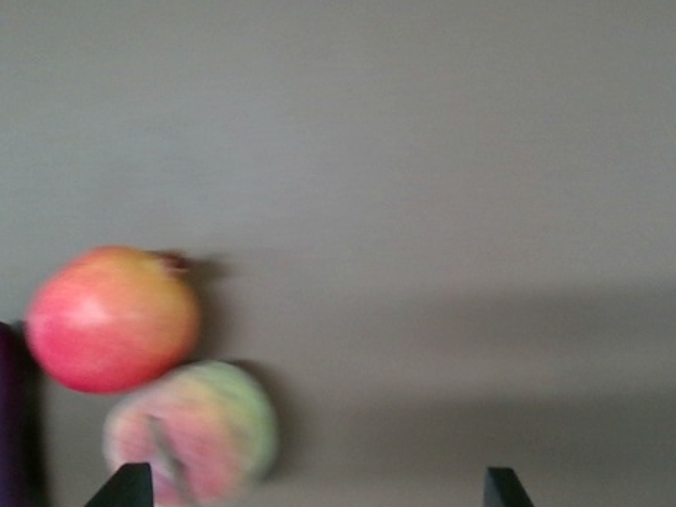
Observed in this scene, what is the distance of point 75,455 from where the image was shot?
1.139 ft

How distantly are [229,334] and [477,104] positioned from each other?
0.19 meters

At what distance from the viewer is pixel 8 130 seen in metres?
0.35

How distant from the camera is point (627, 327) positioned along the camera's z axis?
0.29 m

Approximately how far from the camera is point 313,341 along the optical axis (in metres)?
0.32

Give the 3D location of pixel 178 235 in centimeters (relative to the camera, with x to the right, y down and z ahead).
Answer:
(-9.2, -1.0, 33.2)

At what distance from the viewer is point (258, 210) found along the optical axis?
324mm

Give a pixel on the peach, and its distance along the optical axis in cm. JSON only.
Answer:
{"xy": [190, 437], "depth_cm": 27.8}

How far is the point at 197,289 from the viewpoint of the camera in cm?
33.1

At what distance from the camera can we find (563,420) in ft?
0.99

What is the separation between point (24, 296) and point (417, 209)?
9.57 inches

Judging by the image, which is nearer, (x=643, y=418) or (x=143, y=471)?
(x=143, y=471)

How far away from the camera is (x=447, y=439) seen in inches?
12.23

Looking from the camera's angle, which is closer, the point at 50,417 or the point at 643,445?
the point at 643,445

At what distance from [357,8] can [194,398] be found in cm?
22.5

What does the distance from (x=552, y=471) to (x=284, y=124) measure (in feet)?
0.80

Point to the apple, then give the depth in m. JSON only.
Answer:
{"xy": [112, 318], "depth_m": 0.267}

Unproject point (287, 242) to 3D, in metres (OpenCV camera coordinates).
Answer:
(-0.028, -0.006, 0.322)

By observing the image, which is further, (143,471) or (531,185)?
(531,185)
